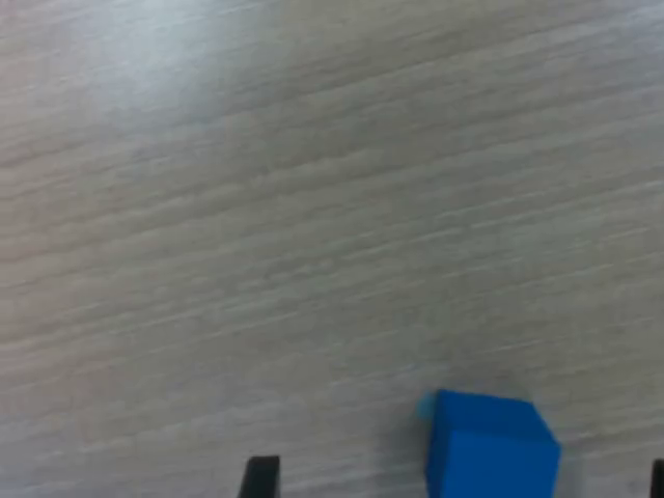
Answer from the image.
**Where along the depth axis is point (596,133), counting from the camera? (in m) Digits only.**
0.159

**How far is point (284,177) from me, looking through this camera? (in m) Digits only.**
0.165

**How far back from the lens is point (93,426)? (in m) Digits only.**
0.178

